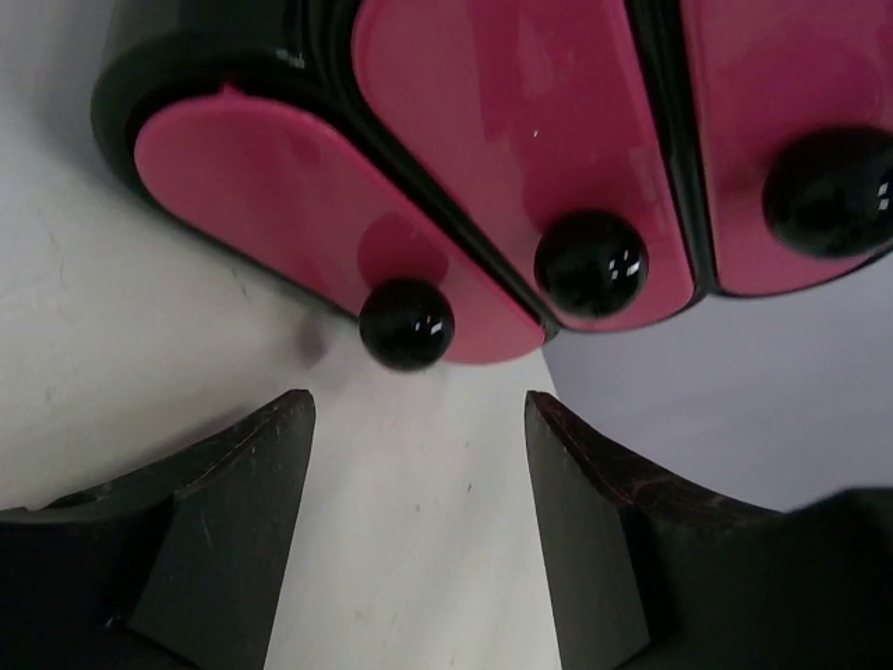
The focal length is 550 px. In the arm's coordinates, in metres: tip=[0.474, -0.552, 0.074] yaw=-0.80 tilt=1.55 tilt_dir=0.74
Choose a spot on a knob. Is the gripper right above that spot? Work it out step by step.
Knob: pixel (590, 265)
Going straight down, the gripper lands at: (291, 435)
Offset right in the image ≈ -0.003 m
Offset up in the image ≈ 0.024 m
Image right, in the arm's axes = (cos(yaw), sin(yaw)) = (cos(-0.80), sin(-0.80)) = (0.697, -0.717)
Image up, in the arm's axes = (-sin(yaw), cos(yaw)) = (0.717, 0.697)
Move = offset right × image right + offset up × image up = -0.003 × (0.697, -0.717) + 0.024 × (0.717, 0.697) = (0.015, 0.019) m
Target = tip + move = (0.474, -0.552) + (0.015, 0.019) = (0.489, -0.533) m
Distance to move = √(0.015² + 0.019²) = 0.024 m
Lined up (within 0.02 m)? 0.024 ≥ 0.02, so no
